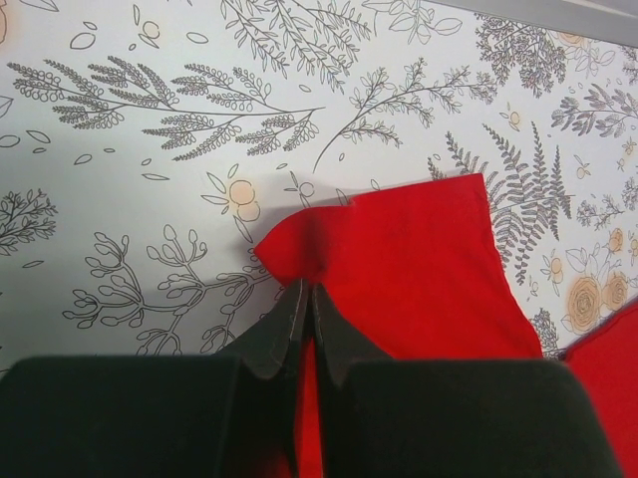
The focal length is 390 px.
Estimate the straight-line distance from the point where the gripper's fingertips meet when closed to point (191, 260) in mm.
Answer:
46

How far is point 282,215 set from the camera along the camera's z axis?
0.550 ft

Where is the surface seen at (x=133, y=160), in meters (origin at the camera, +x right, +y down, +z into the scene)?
(-0.065, -0.030, 0.141)

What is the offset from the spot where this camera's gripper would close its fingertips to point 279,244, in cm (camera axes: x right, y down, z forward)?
(-1.2, -1.7, 1.2)

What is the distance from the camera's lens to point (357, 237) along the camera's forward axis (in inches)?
7.01

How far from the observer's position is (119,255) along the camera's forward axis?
0.460ft

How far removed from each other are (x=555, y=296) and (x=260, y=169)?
214 millimetres

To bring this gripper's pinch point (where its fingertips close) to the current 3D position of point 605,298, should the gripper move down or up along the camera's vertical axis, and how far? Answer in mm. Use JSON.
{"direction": "down", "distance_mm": 22}

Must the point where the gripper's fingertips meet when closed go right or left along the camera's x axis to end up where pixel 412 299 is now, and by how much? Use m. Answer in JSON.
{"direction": "right", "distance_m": 0.051}

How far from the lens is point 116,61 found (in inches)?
5.41

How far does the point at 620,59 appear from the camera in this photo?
0.910 ft

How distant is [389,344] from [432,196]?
0.077 meters

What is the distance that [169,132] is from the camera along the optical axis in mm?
146

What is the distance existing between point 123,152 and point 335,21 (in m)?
0.110

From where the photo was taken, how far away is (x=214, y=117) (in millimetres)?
154

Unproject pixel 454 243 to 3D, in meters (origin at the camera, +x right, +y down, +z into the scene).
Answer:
(0.074, 0.000, 0.203)

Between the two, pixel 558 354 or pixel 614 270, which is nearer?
pixel 558 354

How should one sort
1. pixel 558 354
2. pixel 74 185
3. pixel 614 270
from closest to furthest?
pixel 74 185
pixel 558 354
pixel 614 270

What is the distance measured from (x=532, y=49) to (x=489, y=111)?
0.186ft

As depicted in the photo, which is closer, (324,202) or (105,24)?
(105,24)

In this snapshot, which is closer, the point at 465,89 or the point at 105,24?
the point at 105,24

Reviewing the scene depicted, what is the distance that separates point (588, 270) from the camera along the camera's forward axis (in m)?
0.269

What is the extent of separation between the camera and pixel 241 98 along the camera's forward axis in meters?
0.158

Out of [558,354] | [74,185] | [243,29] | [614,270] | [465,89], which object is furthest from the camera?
[614,270]

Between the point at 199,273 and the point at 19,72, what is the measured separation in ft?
0.292

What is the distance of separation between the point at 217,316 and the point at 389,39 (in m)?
0.152

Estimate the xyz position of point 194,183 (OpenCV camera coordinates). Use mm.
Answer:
(-45, -23, 151)
